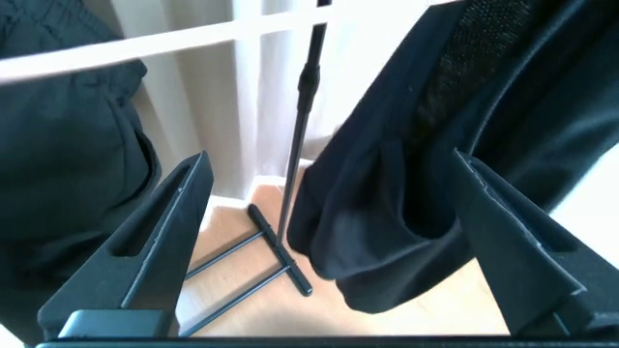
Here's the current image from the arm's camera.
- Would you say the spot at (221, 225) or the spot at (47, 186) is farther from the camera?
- the spot at (221, 225)
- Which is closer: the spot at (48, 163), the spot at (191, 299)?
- the spot at (48, 163)
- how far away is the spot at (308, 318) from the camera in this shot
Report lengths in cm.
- approximately 109.2 centimetres
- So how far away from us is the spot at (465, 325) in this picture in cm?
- approximately 117.8 centimetres
